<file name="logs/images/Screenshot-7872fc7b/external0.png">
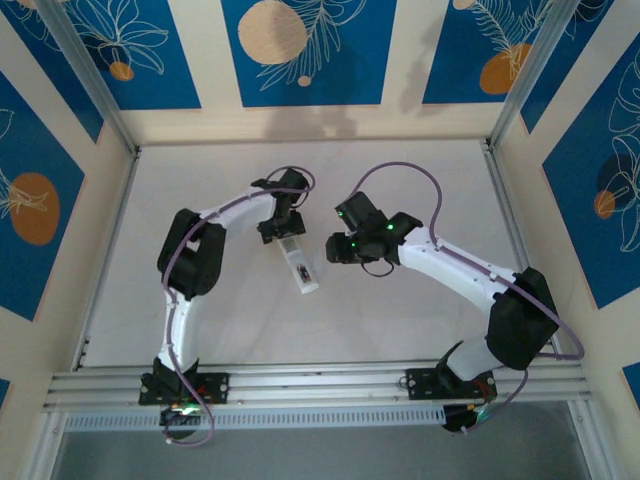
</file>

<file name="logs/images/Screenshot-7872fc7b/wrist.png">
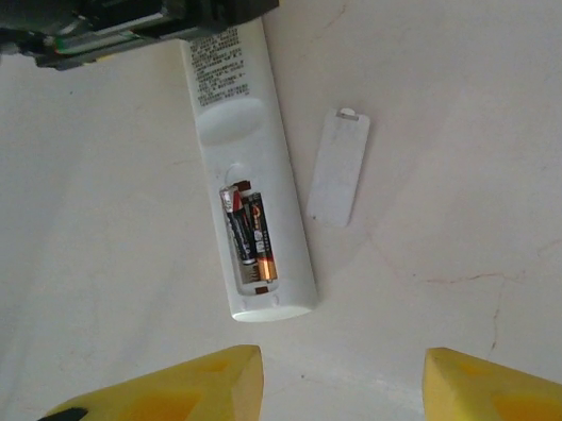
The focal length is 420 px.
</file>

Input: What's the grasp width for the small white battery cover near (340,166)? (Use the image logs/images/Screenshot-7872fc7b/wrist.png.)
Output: 25 millimeters
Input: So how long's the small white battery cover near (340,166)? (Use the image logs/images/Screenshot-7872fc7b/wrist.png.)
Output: 62 millimeters
